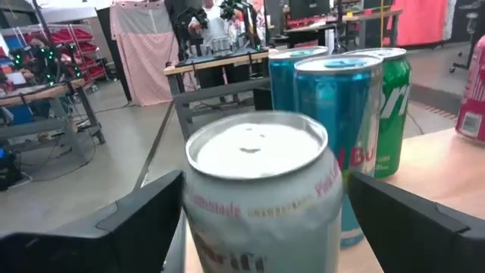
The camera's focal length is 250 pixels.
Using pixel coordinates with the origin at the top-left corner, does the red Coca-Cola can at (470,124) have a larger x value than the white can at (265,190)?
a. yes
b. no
a. yes
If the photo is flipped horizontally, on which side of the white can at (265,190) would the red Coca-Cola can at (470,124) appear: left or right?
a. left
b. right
a. left
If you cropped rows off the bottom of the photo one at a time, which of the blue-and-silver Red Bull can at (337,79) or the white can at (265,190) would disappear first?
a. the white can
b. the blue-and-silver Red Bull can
a. the white can
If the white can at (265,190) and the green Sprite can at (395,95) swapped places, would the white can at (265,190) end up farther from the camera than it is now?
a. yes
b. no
a. yes
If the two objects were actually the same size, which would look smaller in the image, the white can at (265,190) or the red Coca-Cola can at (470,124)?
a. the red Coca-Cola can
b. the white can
a. the red Coca-Cola can
